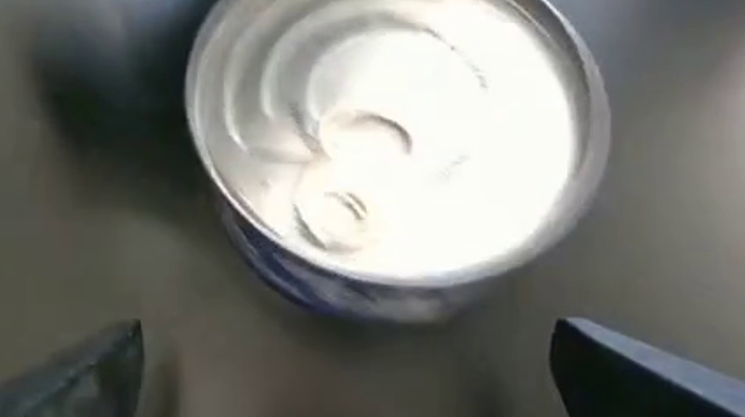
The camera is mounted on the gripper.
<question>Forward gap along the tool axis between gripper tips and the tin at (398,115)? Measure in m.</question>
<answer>0.013 m.</answer>
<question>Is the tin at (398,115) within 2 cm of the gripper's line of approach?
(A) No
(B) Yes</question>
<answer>A</answer>
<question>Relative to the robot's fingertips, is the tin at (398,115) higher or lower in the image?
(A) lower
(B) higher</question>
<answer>B</answer>
